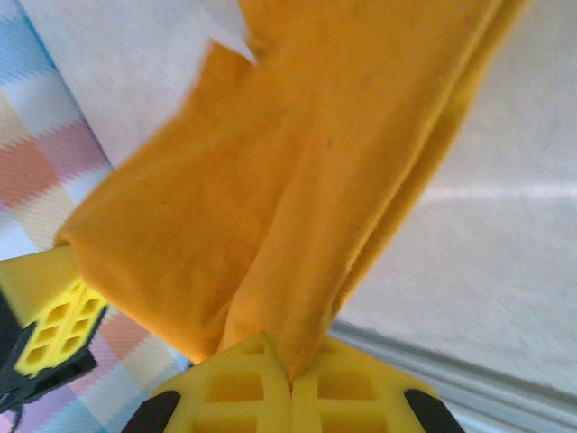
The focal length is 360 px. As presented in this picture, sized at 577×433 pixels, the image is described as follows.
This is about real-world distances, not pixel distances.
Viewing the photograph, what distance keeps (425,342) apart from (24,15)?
0.754 meters

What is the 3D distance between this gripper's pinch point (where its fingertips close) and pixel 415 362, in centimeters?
32.5

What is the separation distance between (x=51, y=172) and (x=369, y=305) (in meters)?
0.570

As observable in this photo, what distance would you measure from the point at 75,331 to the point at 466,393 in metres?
0.344

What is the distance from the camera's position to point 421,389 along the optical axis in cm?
6.3

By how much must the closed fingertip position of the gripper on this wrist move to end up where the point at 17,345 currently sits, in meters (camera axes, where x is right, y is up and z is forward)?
(-0.117, -0.020, 0.059)

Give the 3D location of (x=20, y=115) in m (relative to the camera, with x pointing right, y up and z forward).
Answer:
(-0.432, 0.166, 0.574)

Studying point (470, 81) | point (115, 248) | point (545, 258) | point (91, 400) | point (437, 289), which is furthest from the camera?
point (91, 400)

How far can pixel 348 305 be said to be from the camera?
0.388m

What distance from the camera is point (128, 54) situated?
405mm

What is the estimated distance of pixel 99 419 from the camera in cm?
67.2

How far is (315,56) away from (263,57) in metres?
0.054

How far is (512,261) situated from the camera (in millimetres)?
239

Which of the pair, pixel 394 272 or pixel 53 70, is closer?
pixel 394 272

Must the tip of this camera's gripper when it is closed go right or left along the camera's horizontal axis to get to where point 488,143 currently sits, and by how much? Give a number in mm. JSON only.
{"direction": "right", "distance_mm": 120}

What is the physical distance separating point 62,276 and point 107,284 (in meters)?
0.022

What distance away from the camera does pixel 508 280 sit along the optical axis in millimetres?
248

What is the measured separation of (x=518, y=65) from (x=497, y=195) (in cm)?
7.8

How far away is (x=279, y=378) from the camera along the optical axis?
6.8 centimetres

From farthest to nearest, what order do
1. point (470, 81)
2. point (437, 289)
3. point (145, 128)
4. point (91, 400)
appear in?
point (91, 400)
point (145, 128)
point (437, 289)
point (470, 81)

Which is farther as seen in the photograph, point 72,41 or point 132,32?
point 72,41

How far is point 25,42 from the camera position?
1.888 ft

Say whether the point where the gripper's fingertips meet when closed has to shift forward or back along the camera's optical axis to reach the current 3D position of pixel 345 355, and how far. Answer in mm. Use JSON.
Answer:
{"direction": "back", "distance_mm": 18}

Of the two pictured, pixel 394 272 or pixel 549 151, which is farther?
pixel 394 272

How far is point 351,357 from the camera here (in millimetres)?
74

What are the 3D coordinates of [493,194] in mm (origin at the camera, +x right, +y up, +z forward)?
(133, 15, 223)

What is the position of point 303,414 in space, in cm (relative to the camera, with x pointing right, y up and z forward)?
(0.3, -3.2, 5.8)
